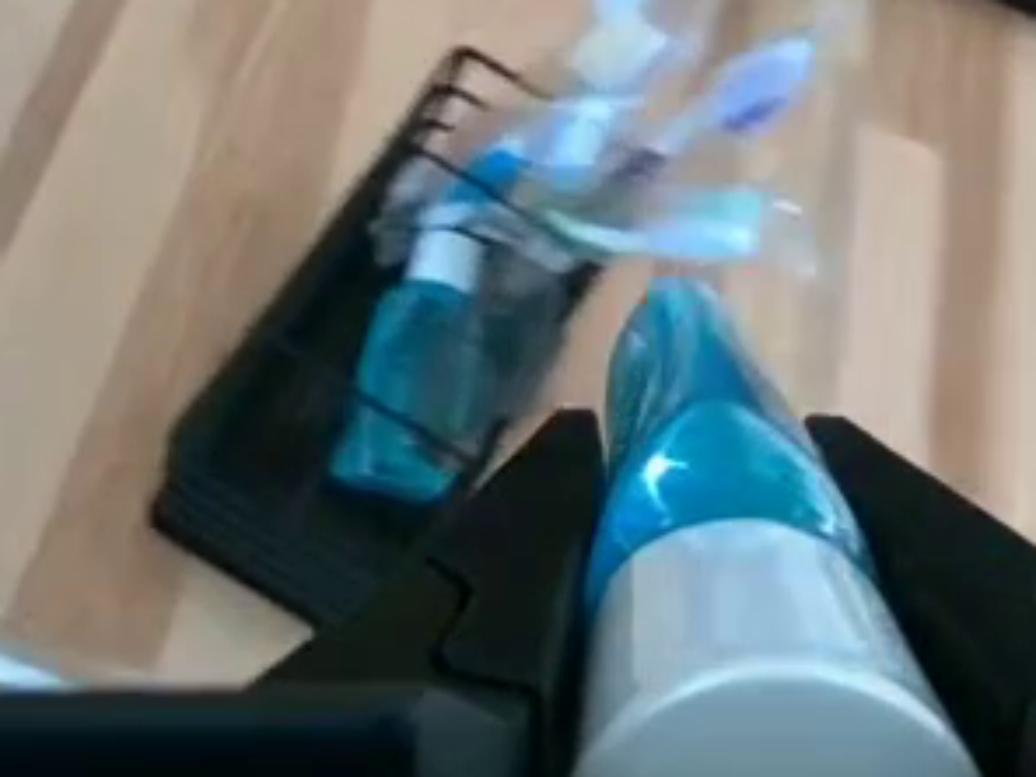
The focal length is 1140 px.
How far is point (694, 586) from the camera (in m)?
0.067
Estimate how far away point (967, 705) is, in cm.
6.5
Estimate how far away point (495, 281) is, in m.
0.334
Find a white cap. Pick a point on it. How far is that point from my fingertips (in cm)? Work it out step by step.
Where the fingertips would meet: at (701, 461), depth ~ 10.9 cm
White cap: at (775, 768), depth ~ 5.7 cm
Forward = object depth - fingertip depth = 5.7 - 10.9 = -5.2 cm
Right of the fingertips ~ -0.1 cm
Down from the fingertips ~ 0.7 cm
Total distance = sqrt(forward**2 + right**2 + down**2) = sqrt((-5.2)**2 + (-0.1)**2 + 0.7**2) = 5.2 cm
